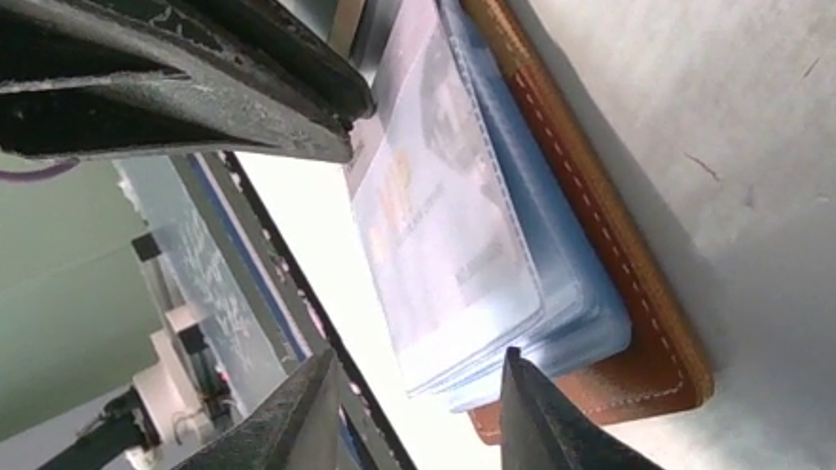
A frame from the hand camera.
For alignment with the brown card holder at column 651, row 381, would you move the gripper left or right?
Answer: right
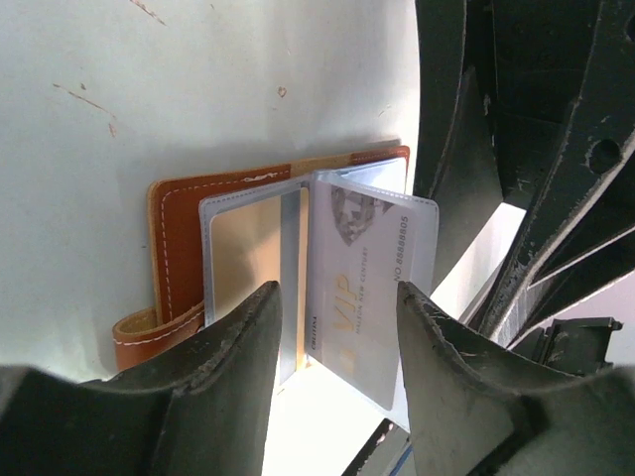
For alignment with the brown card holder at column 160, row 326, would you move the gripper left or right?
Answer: left
